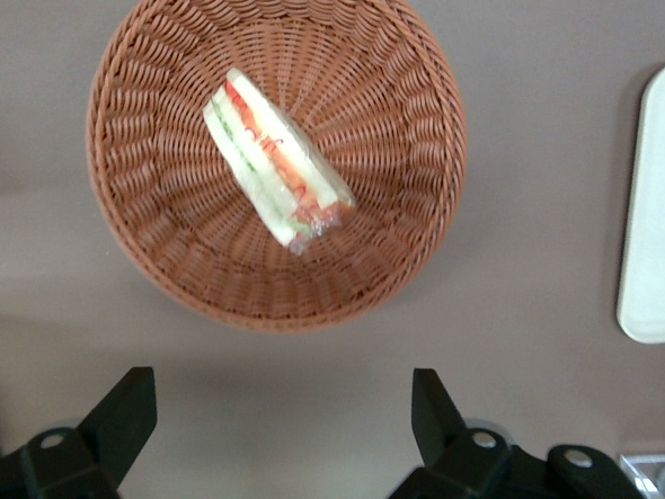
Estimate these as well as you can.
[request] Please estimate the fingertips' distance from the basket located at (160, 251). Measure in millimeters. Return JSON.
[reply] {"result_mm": 248}
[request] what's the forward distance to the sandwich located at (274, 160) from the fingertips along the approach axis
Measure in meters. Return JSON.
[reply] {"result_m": 0.142}
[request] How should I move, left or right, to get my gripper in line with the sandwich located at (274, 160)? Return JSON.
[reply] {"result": "left"}
